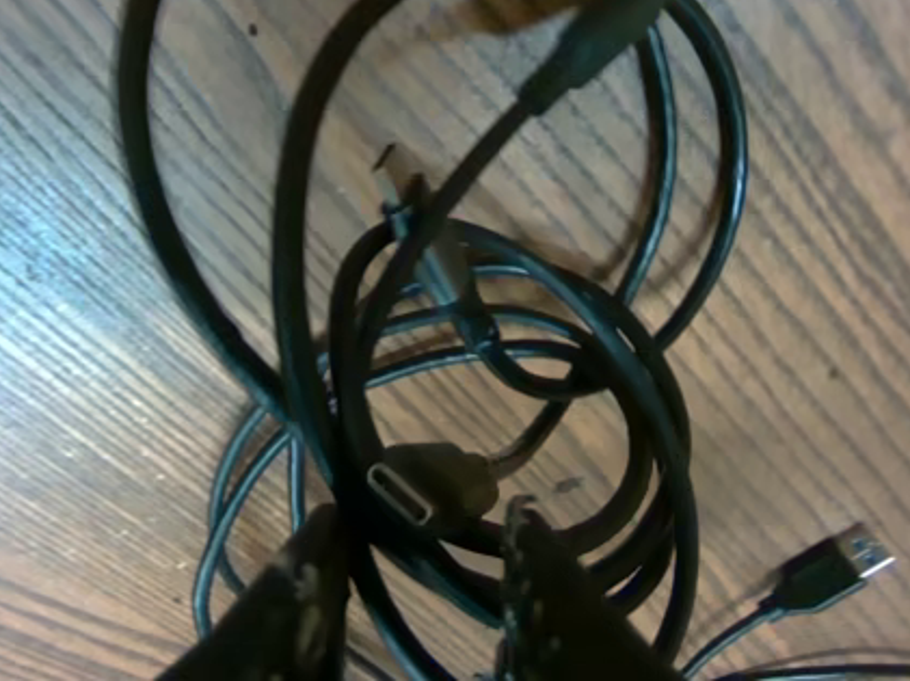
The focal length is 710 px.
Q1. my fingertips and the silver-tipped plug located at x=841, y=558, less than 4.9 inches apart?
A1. Nope

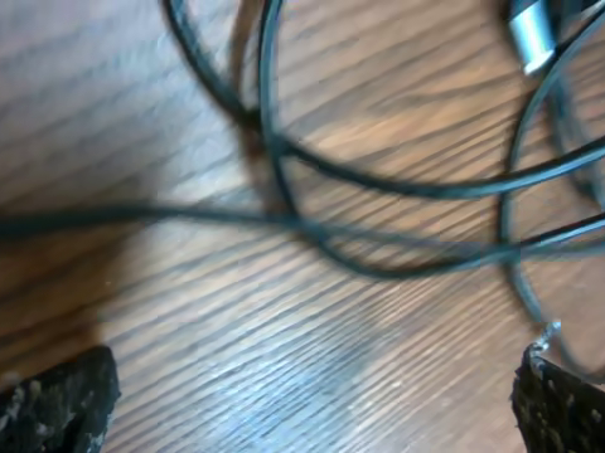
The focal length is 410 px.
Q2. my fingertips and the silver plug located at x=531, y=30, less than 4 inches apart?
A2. Nope

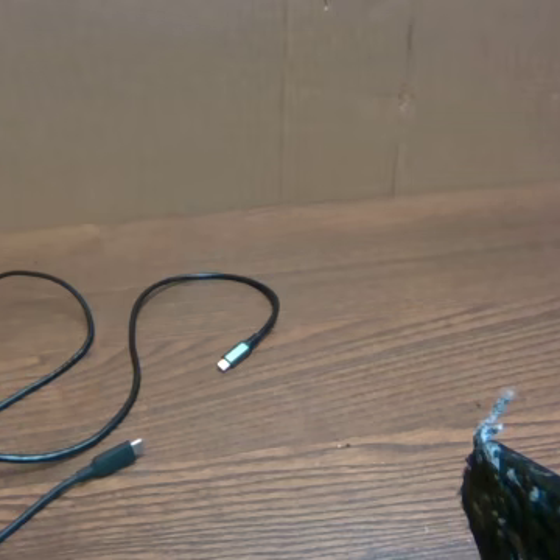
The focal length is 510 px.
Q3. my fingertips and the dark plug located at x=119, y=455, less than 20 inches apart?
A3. Yep

